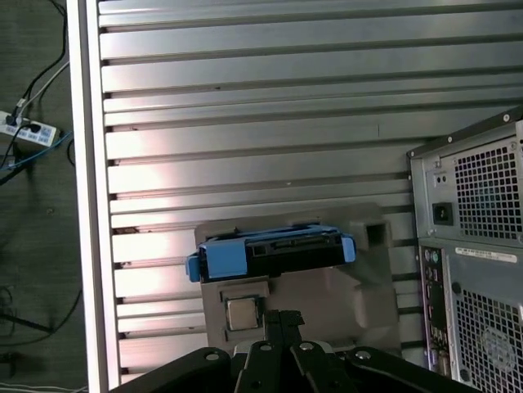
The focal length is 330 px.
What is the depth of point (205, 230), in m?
0.37
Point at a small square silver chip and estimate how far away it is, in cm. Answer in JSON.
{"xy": [239, 313], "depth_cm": 35.2}
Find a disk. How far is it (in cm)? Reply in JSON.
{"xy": [270, 255], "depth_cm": 22.2}
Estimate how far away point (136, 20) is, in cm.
38.7
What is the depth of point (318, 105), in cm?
38.7
